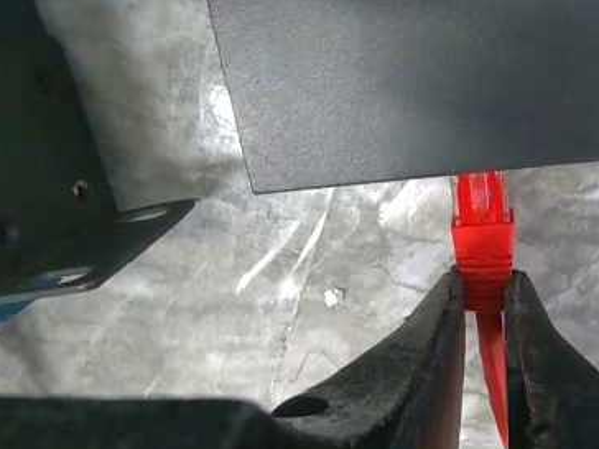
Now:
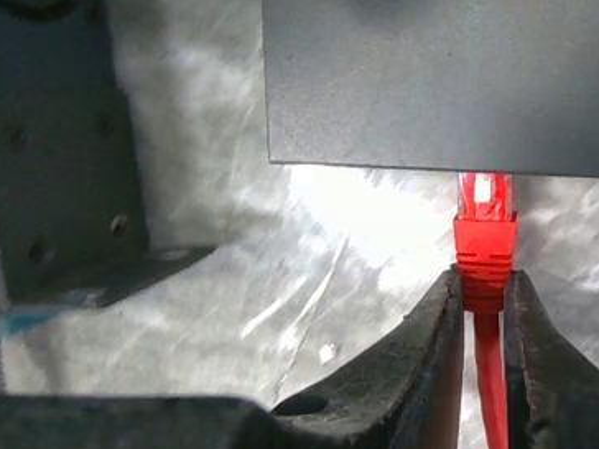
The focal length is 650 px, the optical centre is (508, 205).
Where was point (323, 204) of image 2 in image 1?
hidden
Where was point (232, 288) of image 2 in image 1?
[219, 243]
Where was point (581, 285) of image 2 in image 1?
[591, 195]
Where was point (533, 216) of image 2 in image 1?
hidden
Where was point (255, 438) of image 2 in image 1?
on the gripper
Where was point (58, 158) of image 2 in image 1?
out of view
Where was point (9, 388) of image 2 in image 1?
out of view
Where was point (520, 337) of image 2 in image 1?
on the gripper
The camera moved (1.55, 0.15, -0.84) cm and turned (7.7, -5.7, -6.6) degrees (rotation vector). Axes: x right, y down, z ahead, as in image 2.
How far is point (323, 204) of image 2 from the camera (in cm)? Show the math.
In image 1: hidden, so can't triangulate
Depth ≈ 15.8 cm
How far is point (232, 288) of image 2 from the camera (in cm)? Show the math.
In image 1: (219, 243)
Lens distortion: small
Without the rotation = (219, 243) rotated by (-7.7, 5.7, 6.6) degrees = (283, 299)
Parallax in x = 283 - 232 = 51 px
Pixels from centre = 283 - 508 = -225 px
Depth = (focal length · move right - pixels from centre · move ahead) / parallax = (650 · 1.55 - (-225) · (-0.84)) / 51 = (1007.5 - 189) / 51 = 818.5 / 51 = 16.0 cm
